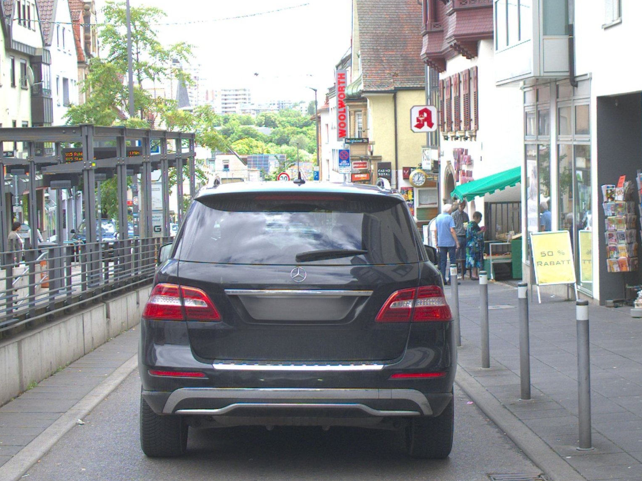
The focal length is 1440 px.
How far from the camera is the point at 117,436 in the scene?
1002 centimetres

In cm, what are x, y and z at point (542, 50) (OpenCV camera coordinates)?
(354, -302, 2303)

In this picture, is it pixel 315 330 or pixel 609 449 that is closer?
pixel 315 330

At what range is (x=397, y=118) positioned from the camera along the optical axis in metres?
69.5

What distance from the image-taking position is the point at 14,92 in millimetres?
59352

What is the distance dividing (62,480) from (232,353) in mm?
1322

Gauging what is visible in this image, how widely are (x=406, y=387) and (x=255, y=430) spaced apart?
37.4 inches

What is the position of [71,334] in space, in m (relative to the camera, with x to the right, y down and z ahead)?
(-2.42, 0.91, 13.96)

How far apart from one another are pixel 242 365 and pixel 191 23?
3792cm

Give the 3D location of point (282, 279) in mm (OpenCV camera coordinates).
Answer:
(-213, 215, 8046)

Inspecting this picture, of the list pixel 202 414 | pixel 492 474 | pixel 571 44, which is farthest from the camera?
pixel 571 44

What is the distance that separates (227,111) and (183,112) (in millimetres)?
3670

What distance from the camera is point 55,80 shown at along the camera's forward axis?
64129 millimetres

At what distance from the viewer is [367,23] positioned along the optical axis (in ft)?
247

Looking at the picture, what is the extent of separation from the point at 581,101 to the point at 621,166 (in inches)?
96.3

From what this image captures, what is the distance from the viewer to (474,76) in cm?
3798

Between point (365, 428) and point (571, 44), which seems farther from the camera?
point (571, 44)

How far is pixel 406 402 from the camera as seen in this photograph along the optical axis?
26.1 ft

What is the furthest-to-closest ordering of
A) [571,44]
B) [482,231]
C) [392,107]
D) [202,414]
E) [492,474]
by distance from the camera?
[392,107], [482,231], [571,44], [492,474], [202,414]

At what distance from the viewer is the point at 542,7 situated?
22.7 meters

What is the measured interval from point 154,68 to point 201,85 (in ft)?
4.49

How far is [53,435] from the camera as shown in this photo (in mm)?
9973
